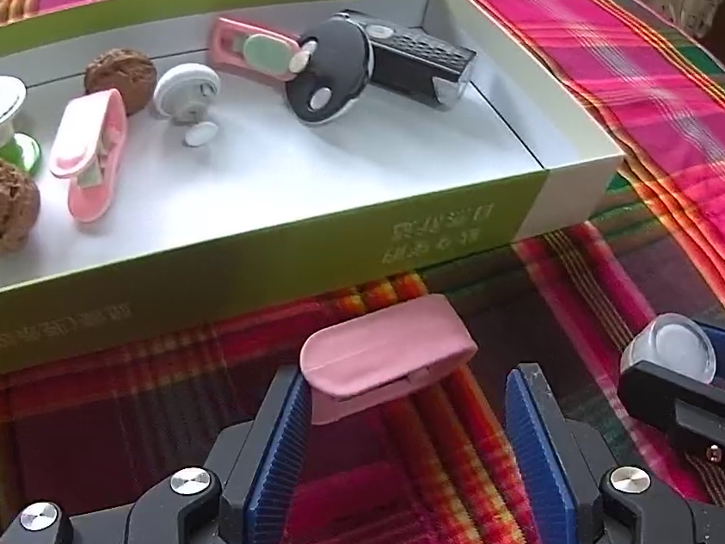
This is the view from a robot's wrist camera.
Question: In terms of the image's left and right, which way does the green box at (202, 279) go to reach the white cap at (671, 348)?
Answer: right

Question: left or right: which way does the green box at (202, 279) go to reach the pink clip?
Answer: right

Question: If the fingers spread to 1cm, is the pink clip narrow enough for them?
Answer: nope

